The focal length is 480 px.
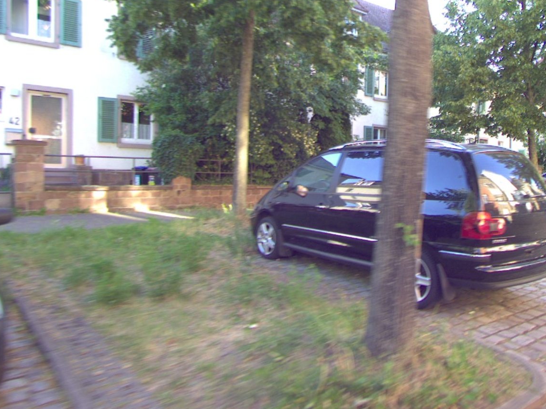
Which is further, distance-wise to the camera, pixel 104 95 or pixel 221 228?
pixel 104 95

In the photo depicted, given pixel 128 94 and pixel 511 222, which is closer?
pixel 511 222

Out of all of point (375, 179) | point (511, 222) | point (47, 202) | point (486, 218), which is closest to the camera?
point (486, 218)

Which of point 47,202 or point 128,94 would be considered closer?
point 47,202

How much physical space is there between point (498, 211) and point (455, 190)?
486 millimetres

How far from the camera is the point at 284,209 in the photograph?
6.87 meters

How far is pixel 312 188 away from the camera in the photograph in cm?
631

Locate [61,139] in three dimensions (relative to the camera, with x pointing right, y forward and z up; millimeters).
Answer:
(-6233, 14659, 1875)

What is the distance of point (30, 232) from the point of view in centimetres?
789

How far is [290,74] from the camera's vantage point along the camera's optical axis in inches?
407

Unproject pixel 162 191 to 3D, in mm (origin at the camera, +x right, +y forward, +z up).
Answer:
(-2721, 12215, 335)

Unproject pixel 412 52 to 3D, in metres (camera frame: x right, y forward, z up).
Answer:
(0.86, 2.82, 0.90)

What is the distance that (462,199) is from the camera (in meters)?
4.42

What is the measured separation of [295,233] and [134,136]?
10753 millimetres

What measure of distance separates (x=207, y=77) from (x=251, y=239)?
269 inches

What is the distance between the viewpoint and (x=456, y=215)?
446 cm

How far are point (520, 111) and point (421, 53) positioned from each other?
15286 mm

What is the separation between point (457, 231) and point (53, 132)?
43.4ft

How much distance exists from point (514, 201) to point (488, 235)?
21.8 inches

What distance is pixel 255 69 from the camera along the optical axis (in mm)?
9609

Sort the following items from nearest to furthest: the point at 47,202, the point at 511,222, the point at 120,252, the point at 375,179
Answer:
the point at 511,222, the point at 375,179, the point at 120,252, the point at 47,202

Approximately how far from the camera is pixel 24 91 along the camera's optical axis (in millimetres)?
13870

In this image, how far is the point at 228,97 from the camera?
10.8 meters
